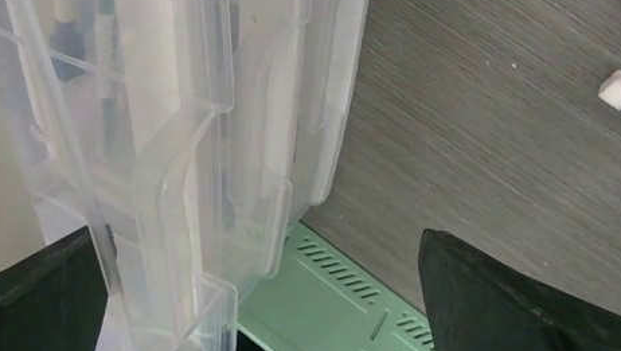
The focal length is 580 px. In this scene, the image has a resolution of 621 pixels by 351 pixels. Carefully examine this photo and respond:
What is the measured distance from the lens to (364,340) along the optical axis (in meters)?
0.364

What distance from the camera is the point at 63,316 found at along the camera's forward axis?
110 millimetres

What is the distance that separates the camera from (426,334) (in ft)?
1.263

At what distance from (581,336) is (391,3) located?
0.732ft

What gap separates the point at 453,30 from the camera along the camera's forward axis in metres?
0.270

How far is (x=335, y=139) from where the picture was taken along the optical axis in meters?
0.332

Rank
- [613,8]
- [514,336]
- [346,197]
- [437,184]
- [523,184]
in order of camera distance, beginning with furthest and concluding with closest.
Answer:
[346,197], [437,184], [523,184], [613,8], [514,336]

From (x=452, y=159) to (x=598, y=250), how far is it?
0.278 ft

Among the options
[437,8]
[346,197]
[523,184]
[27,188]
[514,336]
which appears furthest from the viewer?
[346,197]

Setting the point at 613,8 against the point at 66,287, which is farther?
the point at 613,8

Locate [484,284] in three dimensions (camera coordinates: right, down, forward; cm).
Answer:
(3.1, 1.9, 10.5)

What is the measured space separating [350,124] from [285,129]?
7.4 centimetres

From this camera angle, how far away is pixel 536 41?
0.837 feet

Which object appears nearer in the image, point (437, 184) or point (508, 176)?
point (508, 176)

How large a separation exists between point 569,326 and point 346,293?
11.87 inches

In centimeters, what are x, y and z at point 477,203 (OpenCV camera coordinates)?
(9.0, 1.5, 31.9)

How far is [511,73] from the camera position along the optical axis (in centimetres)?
26.8

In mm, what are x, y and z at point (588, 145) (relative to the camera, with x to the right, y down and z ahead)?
(126, -14, 271)

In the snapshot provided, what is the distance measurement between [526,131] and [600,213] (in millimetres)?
54

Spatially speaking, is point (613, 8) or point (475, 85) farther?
point (475, 85)

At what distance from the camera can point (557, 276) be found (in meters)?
0.322

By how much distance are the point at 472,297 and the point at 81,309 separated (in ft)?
0.261

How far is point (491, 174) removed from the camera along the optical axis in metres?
0.304
